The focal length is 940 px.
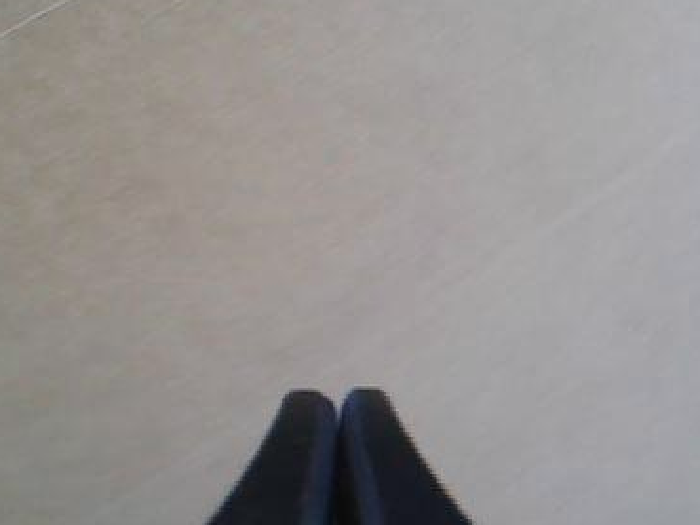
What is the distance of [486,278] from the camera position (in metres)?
0.27

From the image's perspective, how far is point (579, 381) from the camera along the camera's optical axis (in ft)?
0.84

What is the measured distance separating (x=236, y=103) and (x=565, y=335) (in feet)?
0.43

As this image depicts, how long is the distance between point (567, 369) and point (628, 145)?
78 mm

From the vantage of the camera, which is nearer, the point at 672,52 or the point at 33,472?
the point at 33,472

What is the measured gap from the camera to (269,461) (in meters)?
0.10

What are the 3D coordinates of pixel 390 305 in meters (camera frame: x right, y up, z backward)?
(0.012, -0.012, -0.271)

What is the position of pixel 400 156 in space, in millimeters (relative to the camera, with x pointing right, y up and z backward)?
(16, 33, -295)

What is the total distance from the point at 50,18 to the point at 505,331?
0.651 ft

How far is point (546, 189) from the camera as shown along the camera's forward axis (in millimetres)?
286

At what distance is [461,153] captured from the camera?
294 millimetres

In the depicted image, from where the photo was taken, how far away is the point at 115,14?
33.3 centimetres

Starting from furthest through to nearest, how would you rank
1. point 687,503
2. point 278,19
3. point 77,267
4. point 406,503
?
1. point 278,19
2. point 77,267
3. point 687,503
4. point 406,503

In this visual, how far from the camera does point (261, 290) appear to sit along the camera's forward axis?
0.906ft

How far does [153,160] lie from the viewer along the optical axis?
301 mm

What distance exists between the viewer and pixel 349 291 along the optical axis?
0.27m

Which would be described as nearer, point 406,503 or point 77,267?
point 406,503

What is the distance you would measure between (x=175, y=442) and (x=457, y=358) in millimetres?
80

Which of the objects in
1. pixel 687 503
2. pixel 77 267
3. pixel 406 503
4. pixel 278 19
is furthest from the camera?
pixel 278 19

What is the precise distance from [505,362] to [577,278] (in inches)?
1.33

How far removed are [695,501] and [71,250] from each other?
18.8 centimetres

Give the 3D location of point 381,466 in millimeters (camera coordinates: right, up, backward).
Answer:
(3, -21, -98)
